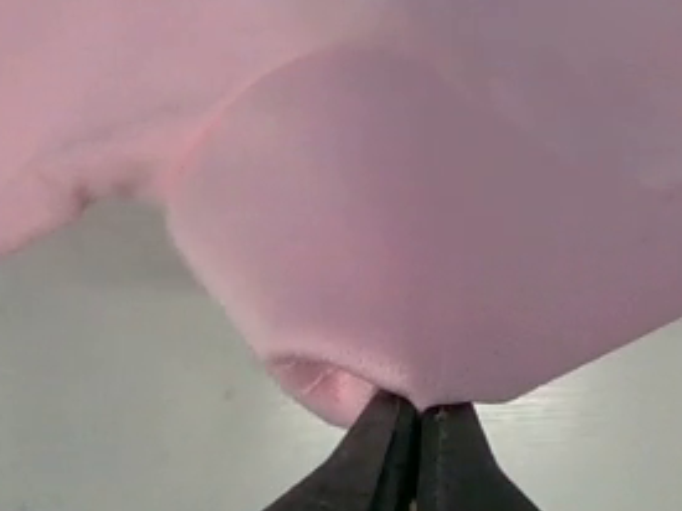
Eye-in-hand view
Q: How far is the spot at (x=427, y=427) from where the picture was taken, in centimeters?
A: approx. 12.0 cm
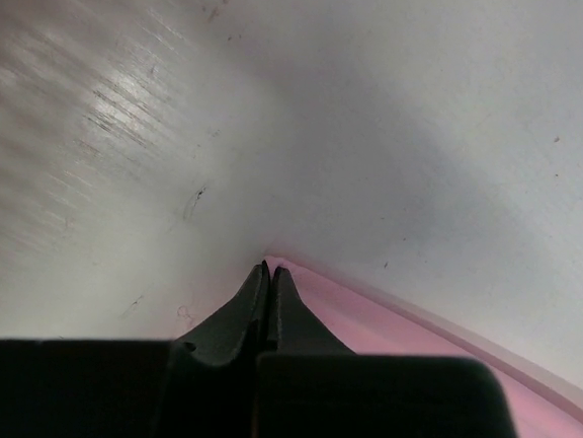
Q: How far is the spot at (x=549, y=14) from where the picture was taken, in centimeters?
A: approx. 11.5 cm
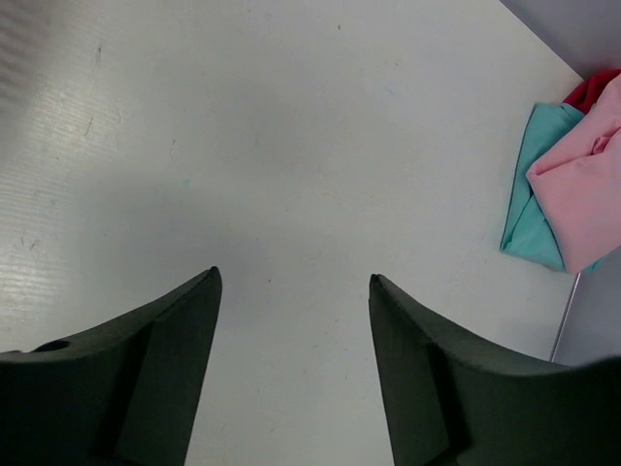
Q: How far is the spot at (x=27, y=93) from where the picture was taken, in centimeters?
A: approx. 27.9 cm
